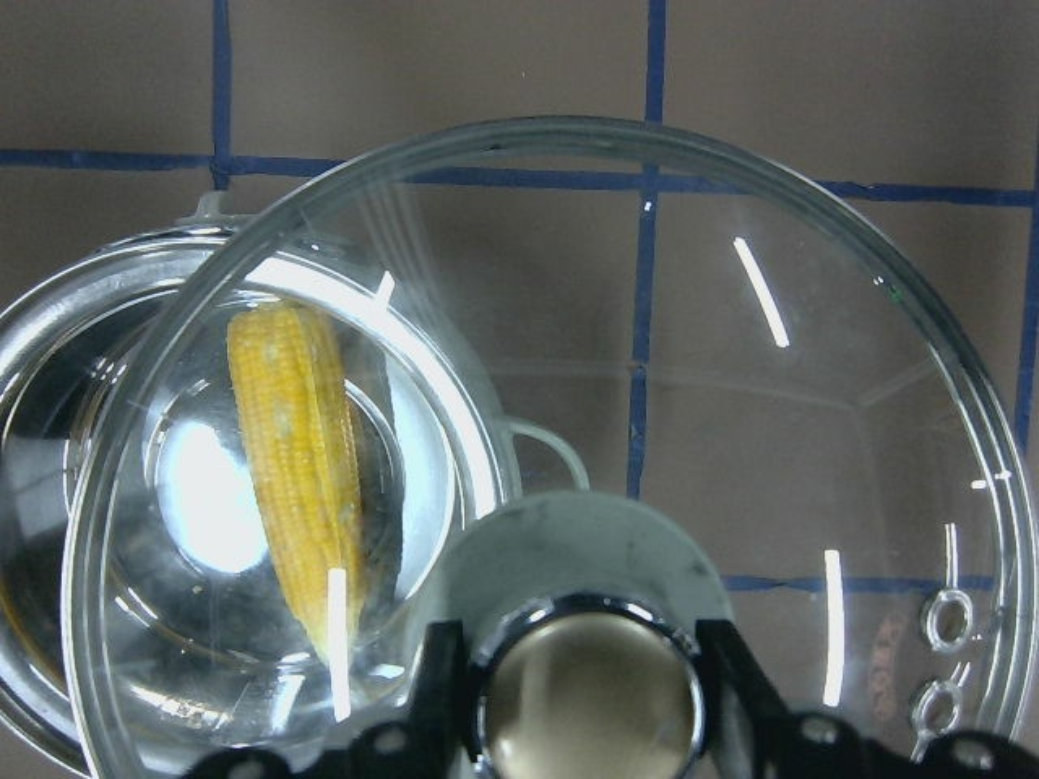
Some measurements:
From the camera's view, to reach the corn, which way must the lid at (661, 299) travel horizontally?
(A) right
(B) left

B

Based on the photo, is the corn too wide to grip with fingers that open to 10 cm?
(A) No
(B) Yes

A

